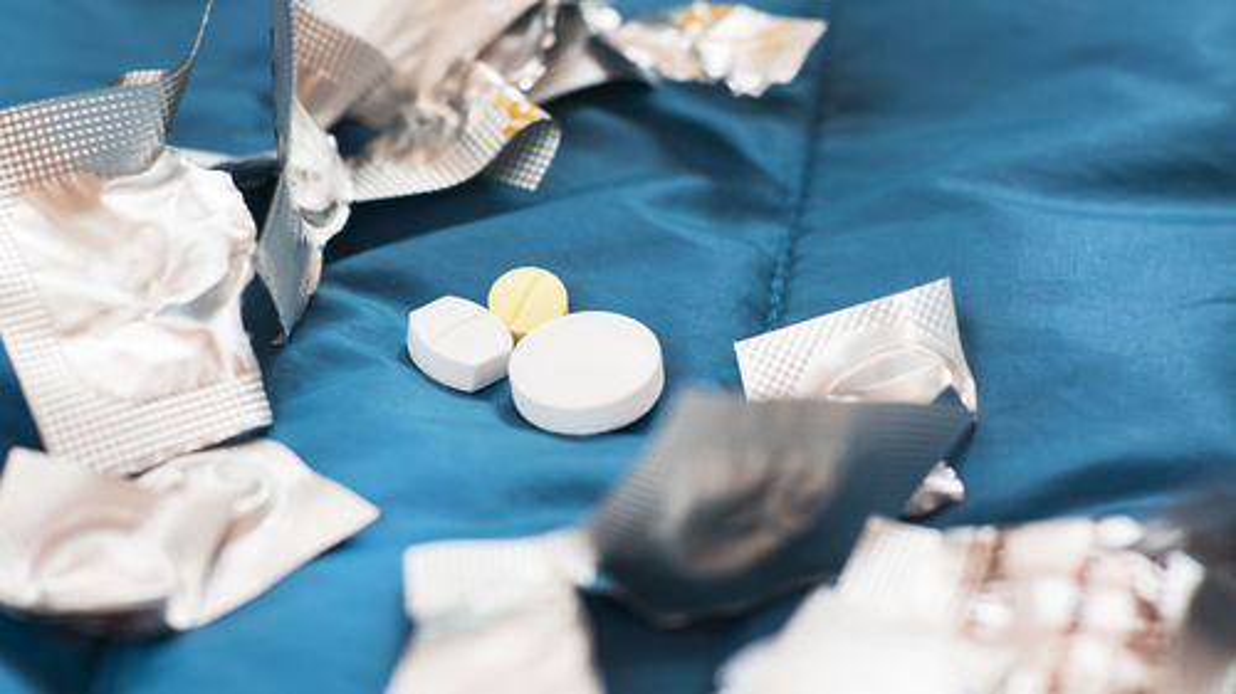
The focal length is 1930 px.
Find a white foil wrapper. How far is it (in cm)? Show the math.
Position in the image: (871, 364)
Edges: (735, 344), (977, 391)
Apparent size = √((977 − 735)² + (391 − 344)²) = 247 px
True size ≈ 2.2 cm
Distance from the camera = focal length × true size ÷ apparent size = 1930 × 2.2 ÷ 247 = 17.2 cm
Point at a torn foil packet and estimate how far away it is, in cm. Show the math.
Position in the image: (757, 497)
Edges: (599, 561), (965, 413)
Apparent size = √((965 − 599)² + (561 − 413)²) = 395 px
True size ≈ 3.0 cm
Distance from the camera = focal length × true size ÷ apparent size = 1930 × 3.0 ÷ 395 = 14.7 cm
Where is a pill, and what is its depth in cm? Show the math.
Position in the image: (587, 374)
Edges: (512, 386), (661, 361)
Apparent size = √((661 − 512)² + (386 − 361)²) = 151 px
True size ≈ 1.3 cm
Distance from the camera = focal length × true size ÷ apparent size = 1930 × 1.3 ÷ 151 = 16.6 cm
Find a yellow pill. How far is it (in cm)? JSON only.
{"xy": [527, 300], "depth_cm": 17.6}
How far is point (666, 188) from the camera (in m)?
0.194
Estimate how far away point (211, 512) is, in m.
0.151
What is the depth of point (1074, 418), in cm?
16.6
